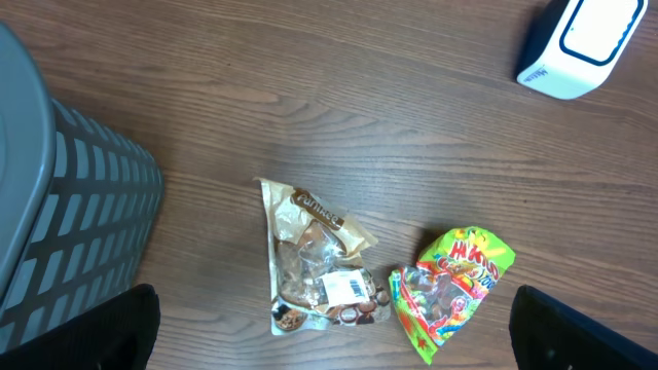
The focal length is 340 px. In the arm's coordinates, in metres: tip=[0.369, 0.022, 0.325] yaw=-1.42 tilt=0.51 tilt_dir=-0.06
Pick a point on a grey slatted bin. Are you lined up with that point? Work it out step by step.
Grey slatted bin: pixel (80, 178)
Where the gripper would land: (298, 223)
Offset right in the picture ≈ -0.144 m
Offset up in the picture ≈ 0.041 m
Picture right, in the arm's axes = (cos(yaw), sin(yaw)) = (cos(-1.42), sin(-1.42)) = (0.150, -0.989)
Picture up, in the arm's axes = (-sin(yaw), cos(yaw)) = (0.989, 0.150)
Move = offset right × picture right + offset up × picture up = -0.144 × (0.150, -0.989) + 0.041 × (0.989, 0.150) = (0.019, 0.149) m
Target = tip + move = (0.369, 0.022) + (0.019, 0.149) = (0.388, 0.171) m
Distance to move = √(0.019² + 0.149²) = 0.150 m
Lined up (within 0.02 m)? 0.150 ≥ 0.02, so no
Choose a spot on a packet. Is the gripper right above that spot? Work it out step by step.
Packet: pixel (439, 289)
Where the gripper would land: (298, 223)
Offset right in the picture ≈ 0.169 m
Offset up in the picture ≈ -0.076 m
Picture right, in the arm's axes = (cos(yaw), sin(yaw)) = (cos(-1.42), sin(-1.42)) = (0.150, -0.989)
Picture up, in the arm's axes = (-sin(yaw), cos(yaw)) = (0.989, 0.150)
Move = offset right × picture right + offset up × picture up = 0.169 × (0.150, -0.989) + (-0.076) × (0.989, 0.150) = (-0.050, -0.179) m
Target = tip + move = (0.369, 0.022) + (-0.050, -0.179) = (0.319, -0.157) m
Distance to move = √((-0.050)² + (-0.179)²) = 0.186 m
Lined up (within 0.02 m)? 0.186 ≥ 0.02, so no
